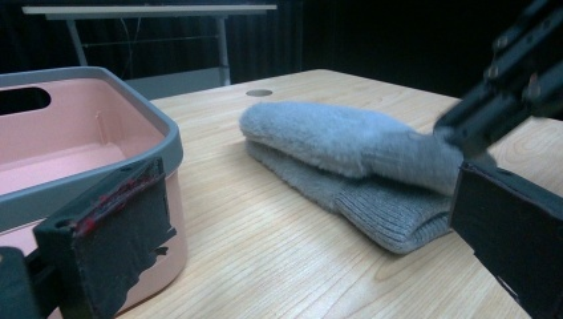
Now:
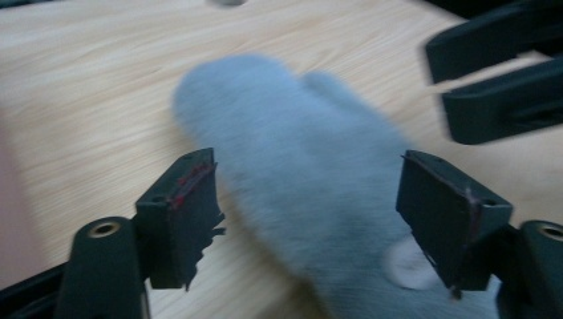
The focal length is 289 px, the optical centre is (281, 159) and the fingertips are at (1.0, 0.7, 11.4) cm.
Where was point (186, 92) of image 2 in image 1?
[254, 112]
